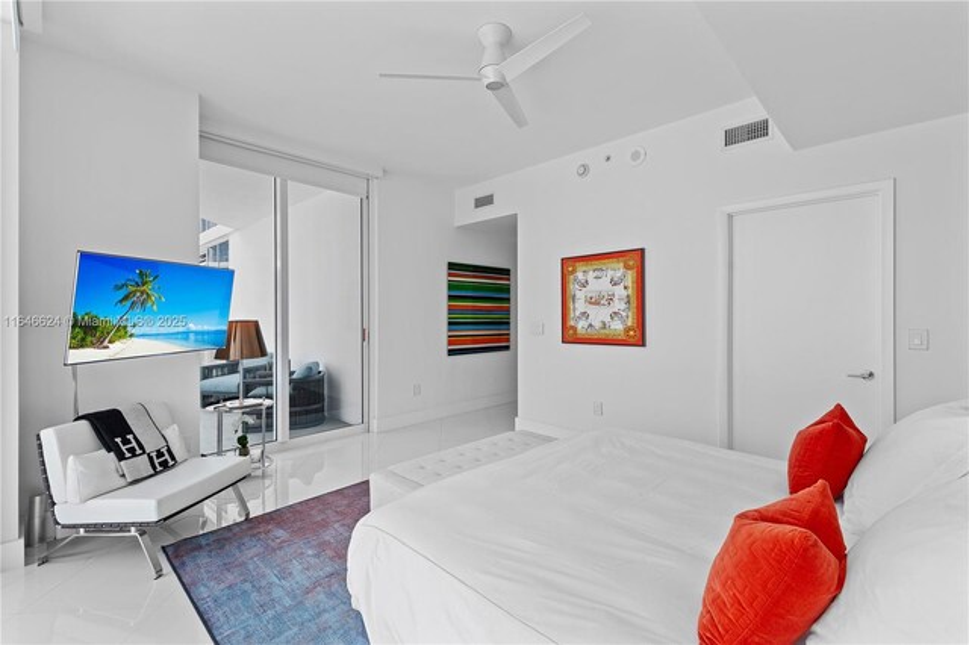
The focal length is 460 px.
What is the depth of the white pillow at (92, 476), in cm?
231.6
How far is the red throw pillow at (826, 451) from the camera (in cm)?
168.6
